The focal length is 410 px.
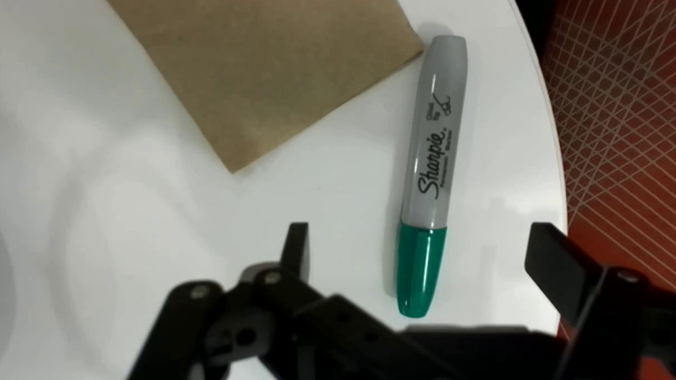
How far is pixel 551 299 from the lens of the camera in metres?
0.142

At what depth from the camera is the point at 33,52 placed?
0.188 metres

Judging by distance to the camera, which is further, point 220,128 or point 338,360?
point 220,128

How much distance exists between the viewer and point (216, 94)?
191 mm

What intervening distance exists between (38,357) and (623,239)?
605mm

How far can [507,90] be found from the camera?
0.621ft

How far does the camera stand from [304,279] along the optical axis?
130mm

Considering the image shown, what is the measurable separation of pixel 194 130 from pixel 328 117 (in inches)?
2.57

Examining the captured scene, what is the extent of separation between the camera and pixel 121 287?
22.4 cm

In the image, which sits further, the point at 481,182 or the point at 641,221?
the point at 641,221

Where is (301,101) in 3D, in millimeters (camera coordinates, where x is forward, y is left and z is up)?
(192, 17, 42)

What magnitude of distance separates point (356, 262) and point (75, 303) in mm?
159

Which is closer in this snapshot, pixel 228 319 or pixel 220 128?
pixel 228 319

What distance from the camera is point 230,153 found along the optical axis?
0.199m

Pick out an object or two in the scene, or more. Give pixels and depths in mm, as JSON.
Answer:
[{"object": "brown paper sheet", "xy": [272, 74], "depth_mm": 188}, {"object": "green marker", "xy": [432, 174], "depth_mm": 191}]

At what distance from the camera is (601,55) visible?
47.1cm

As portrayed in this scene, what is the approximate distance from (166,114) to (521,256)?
0.194 metres

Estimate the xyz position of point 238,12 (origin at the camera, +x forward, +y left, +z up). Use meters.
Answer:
(0.181, 0.044, 0.079)
